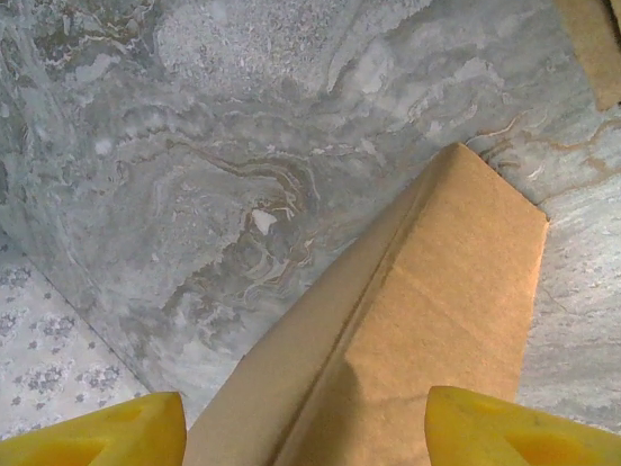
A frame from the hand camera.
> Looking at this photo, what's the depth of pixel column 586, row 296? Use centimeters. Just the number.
19.1
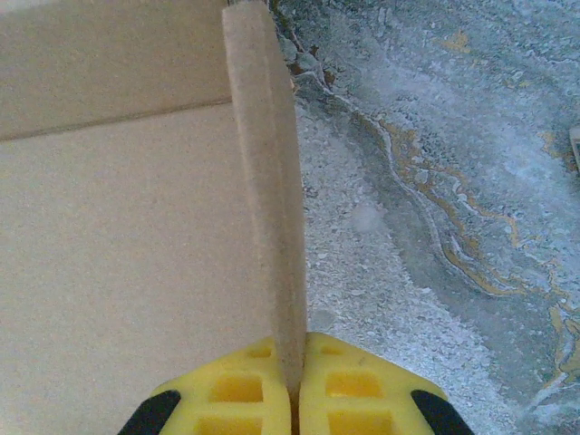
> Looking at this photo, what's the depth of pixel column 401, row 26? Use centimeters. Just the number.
13.2
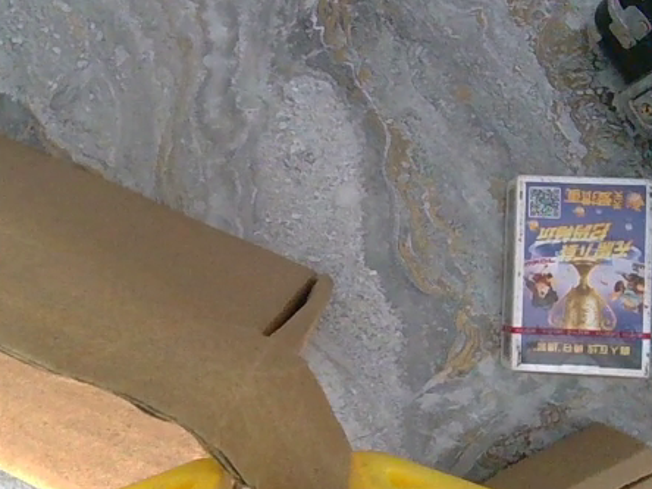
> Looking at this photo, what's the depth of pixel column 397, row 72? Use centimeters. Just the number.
28.8
